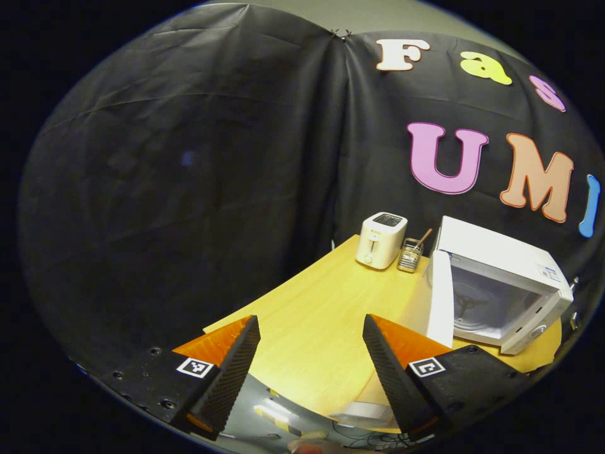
Give an estimate of the distance between the pale wooden table seen at x=312, y=315 and the white toaster seen at x=380, y=239.
A) 65.5cm
B) 32.1cm
=> B
Okay, the pale wooden table seen at x=312, y=315 versus the white toaster seen at x=380, y=239: which one's closer to the camera?
A) the white toaster
B) the pale wooden table
=> B
Need the closer of the point at x=348, y=125 and the point at x=220, y=359 to the camera.
A) the point at x=348, y=125
B) the point at x=220, y=359
=> B
Depth check: is the point at x=314, y=348 in front of the point at x=353, y=106 from the camera's point of view?
A) Yes
B) No
=> A
